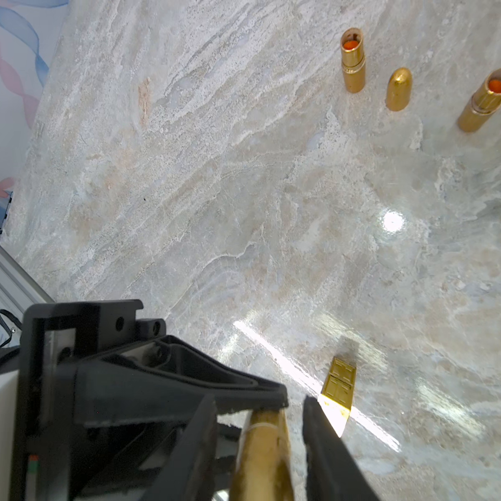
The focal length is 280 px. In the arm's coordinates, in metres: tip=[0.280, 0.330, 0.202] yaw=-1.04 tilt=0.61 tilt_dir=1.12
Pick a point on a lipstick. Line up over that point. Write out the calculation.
Lipstick: at (261, 464)
Going straight down, the gripper lands at: (265, 410)
Offset right in the picture ≈ 0.006 m
Offset up in the picture ≈ -0.004 m
Picture right, in the arm's axes = (cos(yaw), sin(yaw)) = (cos(-1.04), sin(-1.04)) = (0.506, -0.862)
Picture up, in the arm's axes = (-sin(yaw), cos(yaw)) = (0.862, 0.506)
Move = offset right × picture right + offset up × picture up = 0.006 × (0.506, -0.862) + (-0.004) × (0.862, 0.506) = (0.000, -0.007) m
Target = tip + move = (0.280, 0.330) + (0.000, -0.007) = (0.280, 0.323) m
Length of the move = √(0.000² + (-0.007)²) = 0.007 m
Lined up before moving (within 0.02 m)? 0.007 < 0.02, so yes
